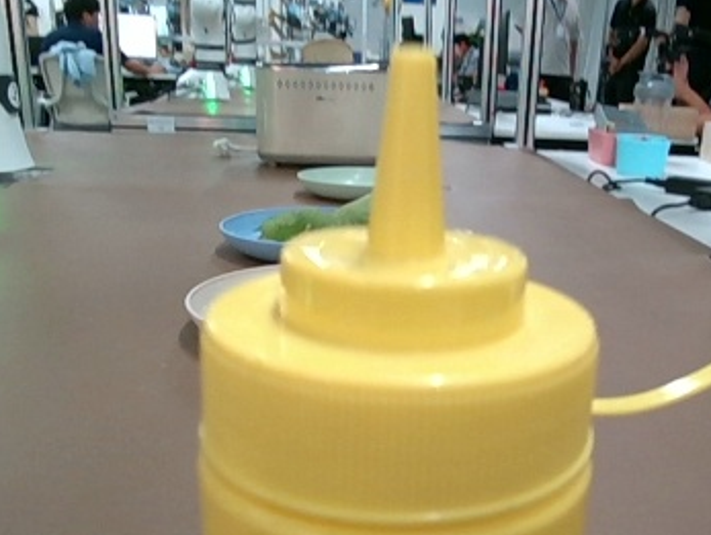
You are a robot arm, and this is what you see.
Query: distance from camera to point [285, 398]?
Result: Looks like 4.5 in.
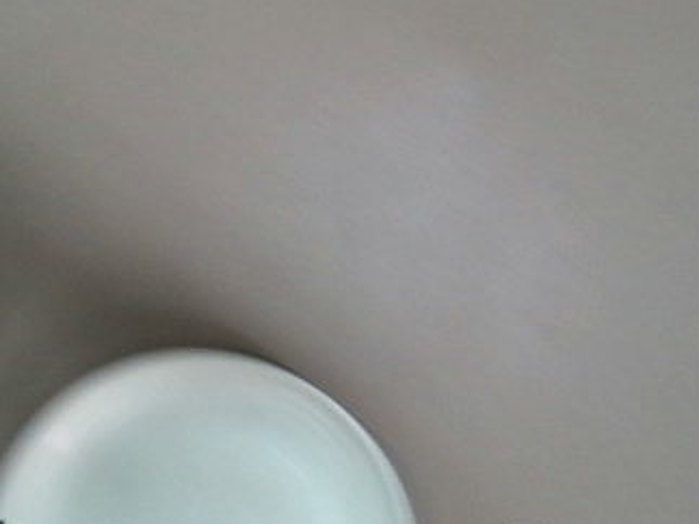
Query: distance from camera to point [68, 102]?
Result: Looks like 15.8 in.
